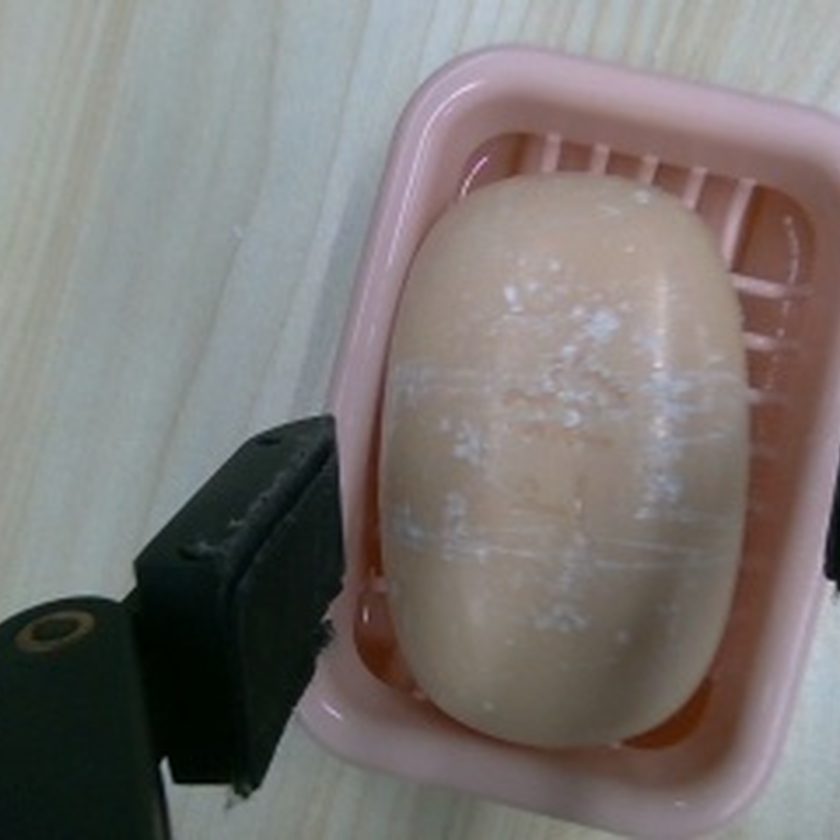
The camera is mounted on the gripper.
<question>Does the width of the oval peach soap bar seen at (565,467) exceed 0.03 m? True or false?</question>
<answer>true</answer>
<question>How far does the oval peach soap bar seen at (565,467) extend at its longest? Give it in metres. Number only.</question>
<answer>0.089</answer>
<question>Any idea how far the oval peach soap bar seen at (565,467) is from the pink soap dish seen at (519,113)? Give it in metres. Number only.</question>
<answer>0.063</answer>
